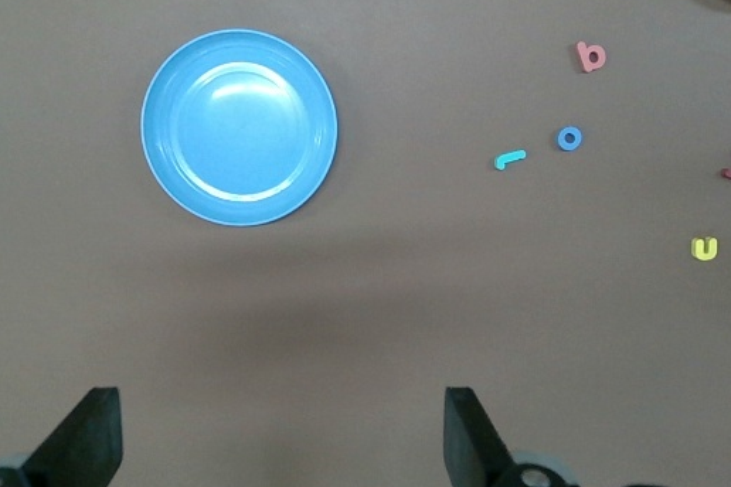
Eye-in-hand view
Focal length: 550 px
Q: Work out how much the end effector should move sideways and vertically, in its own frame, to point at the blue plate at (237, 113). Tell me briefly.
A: It's 7.5 centimeters left and 10.7 centimeters up.
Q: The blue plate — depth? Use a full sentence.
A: Seen from the camera, the blue plate lies at a depth of 57.0 centimeters.
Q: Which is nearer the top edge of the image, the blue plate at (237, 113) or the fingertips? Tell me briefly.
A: The blue plate at (237, 113) is nearer the top of the image than the fingertips.
